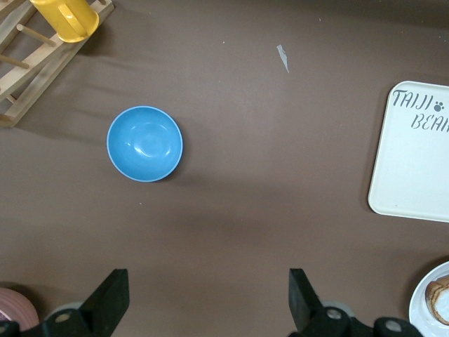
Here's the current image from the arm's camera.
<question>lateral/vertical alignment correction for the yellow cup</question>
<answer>Left by 224 millimeters and up by 273 millimeters</answer>
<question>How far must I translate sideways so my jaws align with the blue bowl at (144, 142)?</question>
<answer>Left by 150 millimeters</answer>
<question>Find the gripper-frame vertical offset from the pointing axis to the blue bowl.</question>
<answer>Up by 88 millimeters</answer>
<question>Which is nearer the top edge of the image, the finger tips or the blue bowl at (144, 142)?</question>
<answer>The blue bowl at (144, 142)</answer>
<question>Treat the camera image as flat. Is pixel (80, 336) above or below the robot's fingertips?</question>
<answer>Below</answer>
